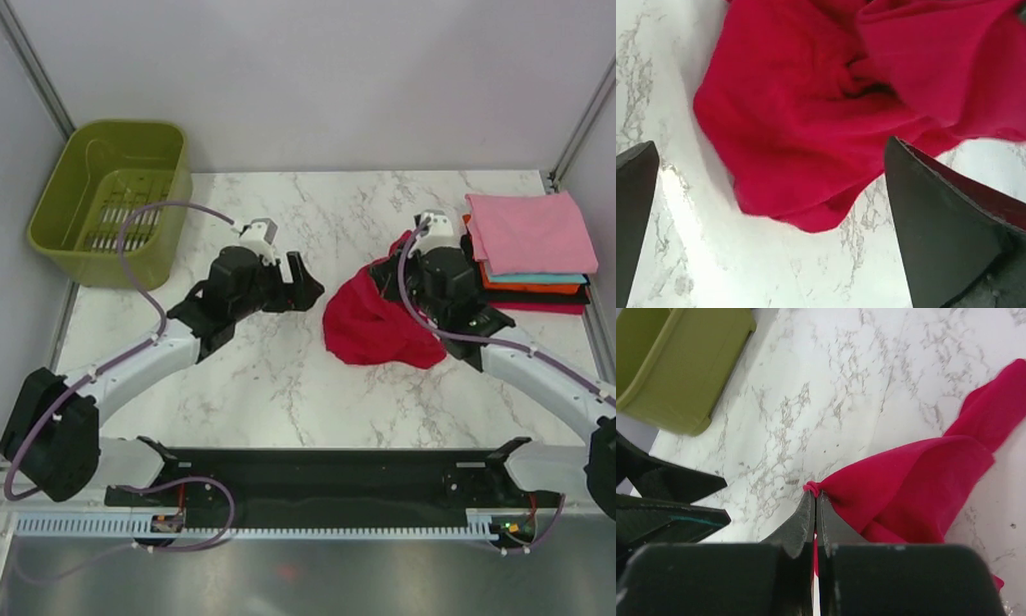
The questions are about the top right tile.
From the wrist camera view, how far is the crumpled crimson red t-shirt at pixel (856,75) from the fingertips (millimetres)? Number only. 114
